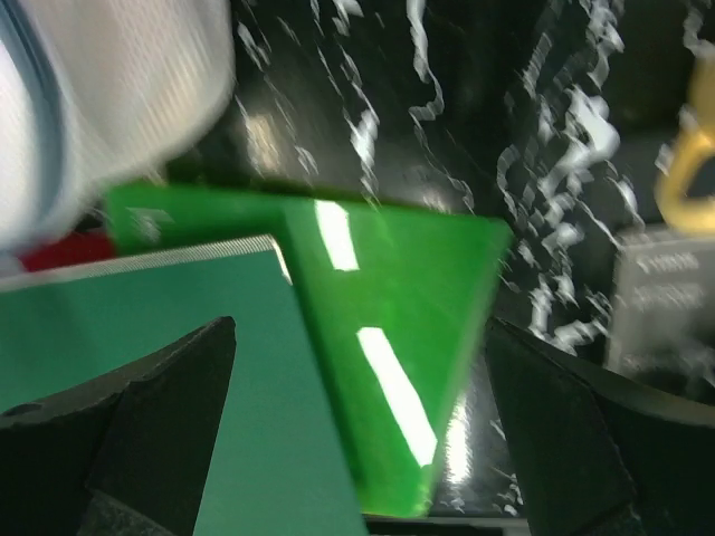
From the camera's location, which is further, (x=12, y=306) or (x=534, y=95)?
(x=12, y=306)

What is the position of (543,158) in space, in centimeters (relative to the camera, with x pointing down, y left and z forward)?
(-6.6, -10.5, 25.1)

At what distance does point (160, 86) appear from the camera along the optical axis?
0.24 metres

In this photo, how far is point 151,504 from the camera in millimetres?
92

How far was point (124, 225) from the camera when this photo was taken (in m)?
0.27

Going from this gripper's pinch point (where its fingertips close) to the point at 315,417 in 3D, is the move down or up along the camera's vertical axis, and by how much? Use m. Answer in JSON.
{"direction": "down", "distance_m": 0.084}

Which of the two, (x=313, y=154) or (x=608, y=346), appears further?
(x=608, y=346)

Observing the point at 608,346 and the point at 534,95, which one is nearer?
the point at 534,95

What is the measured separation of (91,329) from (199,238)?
0.09 meters

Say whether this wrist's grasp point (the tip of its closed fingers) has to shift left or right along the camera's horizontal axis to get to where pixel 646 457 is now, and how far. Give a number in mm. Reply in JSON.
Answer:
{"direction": "right", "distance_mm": 44}

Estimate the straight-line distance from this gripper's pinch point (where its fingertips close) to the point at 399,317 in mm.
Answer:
167

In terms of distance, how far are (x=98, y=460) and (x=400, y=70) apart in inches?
8.92

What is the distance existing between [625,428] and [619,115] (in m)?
0.22

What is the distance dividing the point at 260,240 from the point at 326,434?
15.9 cm

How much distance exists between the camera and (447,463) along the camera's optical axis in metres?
0.39

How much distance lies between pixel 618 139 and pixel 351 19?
16.0 cm

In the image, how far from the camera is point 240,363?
0.29m

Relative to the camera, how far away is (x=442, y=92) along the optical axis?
0.789 feet

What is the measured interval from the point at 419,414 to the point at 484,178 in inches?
7.85

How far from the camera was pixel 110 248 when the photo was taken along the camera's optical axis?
29.7cm

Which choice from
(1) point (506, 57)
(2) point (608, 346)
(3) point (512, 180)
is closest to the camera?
(1) point (506, 57)

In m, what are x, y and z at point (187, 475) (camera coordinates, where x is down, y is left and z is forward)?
(0.051, 0.044, 0.110)

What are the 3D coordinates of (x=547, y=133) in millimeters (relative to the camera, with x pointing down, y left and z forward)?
(-78, -105, 244)

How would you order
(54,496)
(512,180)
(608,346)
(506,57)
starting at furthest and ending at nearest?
1. (608,346)
2. (512,180)
3. (506,57)
4. (54,496)

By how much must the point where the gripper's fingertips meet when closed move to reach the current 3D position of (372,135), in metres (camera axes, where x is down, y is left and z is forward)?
(-0.100, -0.008, 0.106)

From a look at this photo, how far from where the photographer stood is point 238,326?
10.86 inches

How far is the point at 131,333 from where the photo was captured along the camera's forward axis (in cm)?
27.8
